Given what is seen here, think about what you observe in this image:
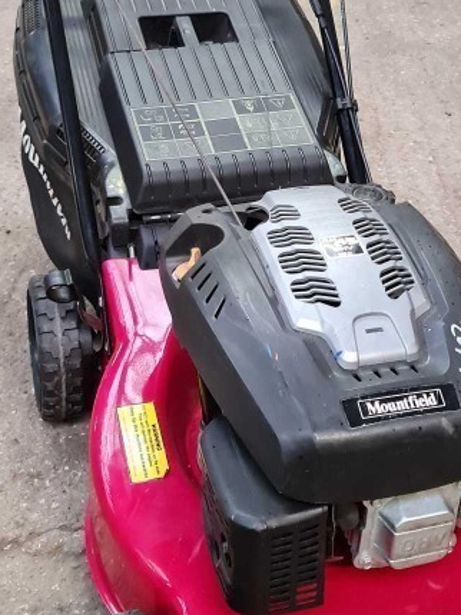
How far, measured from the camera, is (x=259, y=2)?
209 centimetres

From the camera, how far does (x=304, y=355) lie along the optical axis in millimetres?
1186

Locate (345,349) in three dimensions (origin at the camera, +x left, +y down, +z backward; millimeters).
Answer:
(-123, 44, -1193)

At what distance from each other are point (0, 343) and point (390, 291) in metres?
1.11

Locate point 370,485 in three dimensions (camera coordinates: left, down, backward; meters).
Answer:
(-0.14, 0.18, -1.16)

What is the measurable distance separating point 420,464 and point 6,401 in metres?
1.07

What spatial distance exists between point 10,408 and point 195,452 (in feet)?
2.02

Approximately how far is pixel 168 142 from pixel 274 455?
2.59 feet

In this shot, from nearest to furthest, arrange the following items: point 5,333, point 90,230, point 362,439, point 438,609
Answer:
point 362,439 → point 438,609 → point 90,230 → point 5,333

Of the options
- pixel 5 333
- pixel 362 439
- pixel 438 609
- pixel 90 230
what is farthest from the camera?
pixel 5 333

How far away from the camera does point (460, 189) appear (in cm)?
269

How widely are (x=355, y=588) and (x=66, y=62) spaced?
3.19 ft

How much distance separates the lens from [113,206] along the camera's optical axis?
179cm

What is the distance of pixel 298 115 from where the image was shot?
1866 mm

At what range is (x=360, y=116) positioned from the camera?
300 centimetres

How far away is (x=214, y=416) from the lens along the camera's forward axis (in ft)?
4.54

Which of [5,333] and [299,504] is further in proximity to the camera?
[5,333]

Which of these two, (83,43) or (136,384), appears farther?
(83,43)

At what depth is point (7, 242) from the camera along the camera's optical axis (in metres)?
2.46

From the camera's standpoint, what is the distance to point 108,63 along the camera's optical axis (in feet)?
6.22

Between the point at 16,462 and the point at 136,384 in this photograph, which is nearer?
the point at 136,384

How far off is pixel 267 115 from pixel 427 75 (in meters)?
1.51

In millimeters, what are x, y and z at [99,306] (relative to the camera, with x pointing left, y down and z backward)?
(226, -3, -1926)
